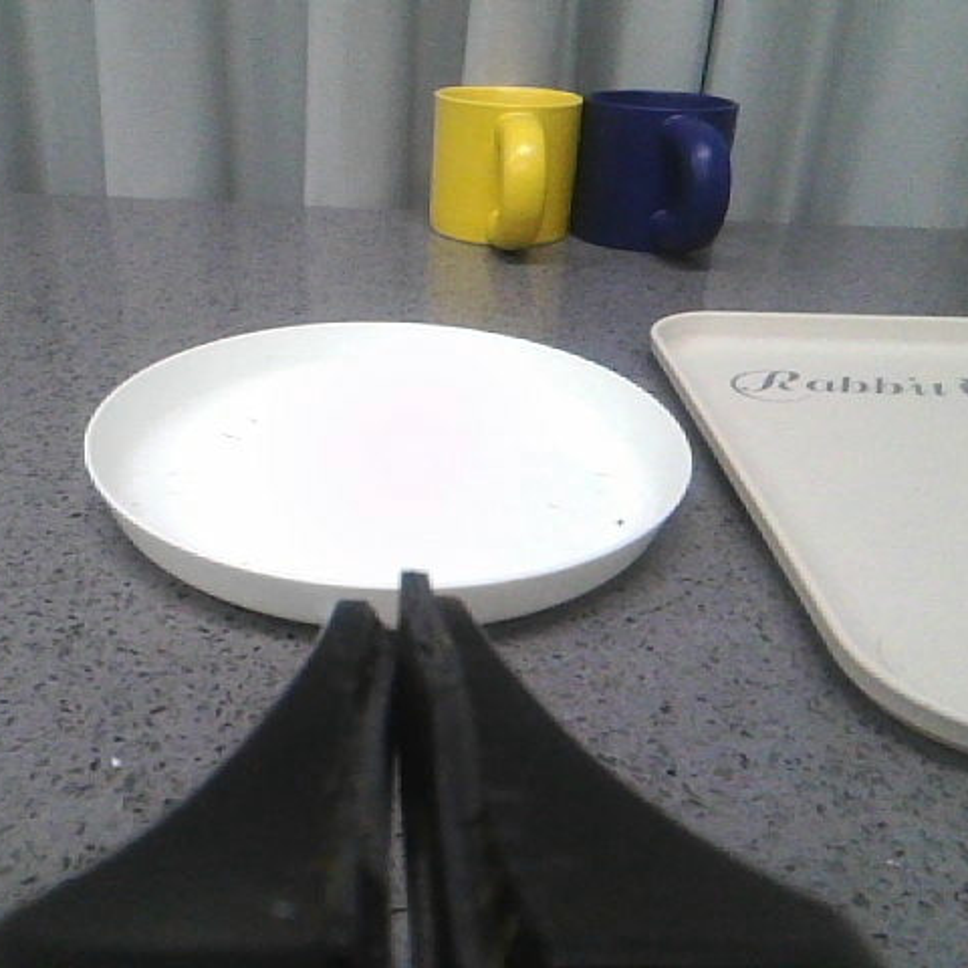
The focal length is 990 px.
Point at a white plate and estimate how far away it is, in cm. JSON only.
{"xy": [390, 460], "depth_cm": 32.9}
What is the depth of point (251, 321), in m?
0.458
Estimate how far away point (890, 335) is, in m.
0.430
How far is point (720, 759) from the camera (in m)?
0.209
